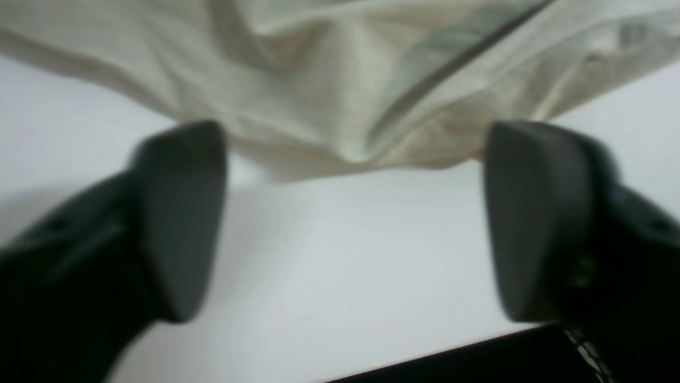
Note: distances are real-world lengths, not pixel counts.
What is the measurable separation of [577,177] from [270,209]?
0.13 metres

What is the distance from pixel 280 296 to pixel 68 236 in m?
0.13

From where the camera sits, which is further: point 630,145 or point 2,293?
point 630,145

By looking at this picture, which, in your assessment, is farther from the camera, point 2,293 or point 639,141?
point 639,141

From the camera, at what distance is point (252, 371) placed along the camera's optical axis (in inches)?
8.13

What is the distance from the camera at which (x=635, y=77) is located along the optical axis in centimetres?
15.7

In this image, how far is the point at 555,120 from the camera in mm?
165

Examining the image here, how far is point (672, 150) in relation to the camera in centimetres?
16.1

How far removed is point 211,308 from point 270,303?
0.03 metres

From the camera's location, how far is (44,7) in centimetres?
18.4

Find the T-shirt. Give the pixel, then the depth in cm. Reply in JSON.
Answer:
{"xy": [340, 11], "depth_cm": 16.6}

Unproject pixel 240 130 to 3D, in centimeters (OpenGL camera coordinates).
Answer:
(-3.7, 2.3, -18.0)

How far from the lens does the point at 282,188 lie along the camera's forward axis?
0.18 meters

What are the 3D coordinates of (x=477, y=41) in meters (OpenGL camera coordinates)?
(0.049, 0.053, -0.162)

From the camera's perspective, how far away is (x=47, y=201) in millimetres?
202

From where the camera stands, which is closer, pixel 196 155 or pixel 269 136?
pixel 196 155

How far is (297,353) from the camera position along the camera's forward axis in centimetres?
20.1
